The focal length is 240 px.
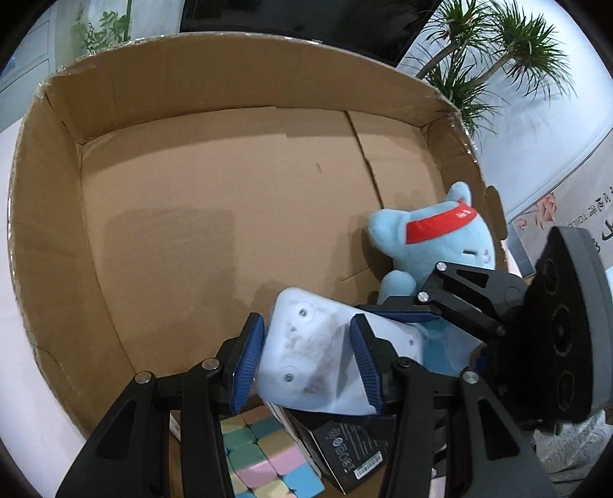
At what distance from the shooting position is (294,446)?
0.390 ft

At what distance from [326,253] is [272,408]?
0.12m

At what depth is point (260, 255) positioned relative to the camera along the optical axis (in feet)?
0.49

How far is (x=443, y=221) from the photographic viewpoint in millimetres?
151

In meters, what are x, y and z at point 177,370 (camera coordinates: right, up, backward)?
(-0.076, -0.070, -0.111)

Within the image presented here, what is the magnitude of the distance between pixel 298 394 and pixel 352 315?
4.9 centimetres

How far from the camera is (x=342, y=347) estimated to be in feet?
0.35

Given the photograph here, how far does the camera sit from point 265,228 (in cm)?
15.2

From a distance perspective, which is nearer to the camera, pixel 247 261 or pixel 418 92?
pixel 247 261

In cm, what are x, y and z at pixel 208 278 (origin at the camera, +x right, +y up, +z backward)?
(-5.7, -1.5, -13.0)

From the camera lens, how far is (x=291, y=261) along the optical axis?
0.16 m

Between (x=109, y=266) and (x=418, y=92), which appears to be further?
(x=418, y=92)

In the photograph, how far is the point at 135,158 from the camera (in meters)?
0.11

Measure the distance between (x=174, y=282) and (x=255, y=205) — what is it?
2.83 inches

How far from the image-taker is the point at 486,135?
111.6cm

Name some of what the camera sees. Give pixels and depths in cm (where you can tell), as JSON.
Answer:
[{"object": "red headband", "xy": [438, 225], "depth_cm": 15.1}, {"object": "open cardboard box", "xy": [57, 238]}, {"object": "black packet", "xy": [345, 444], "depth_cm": 11.0}, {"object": "pastel colour cube", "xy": [257, 453]}, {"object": "palm plant", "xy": [490, 50]}]

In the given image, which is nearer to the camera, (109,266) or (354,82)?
(109,266)

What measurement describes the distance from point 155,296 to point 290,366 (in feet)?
0.28
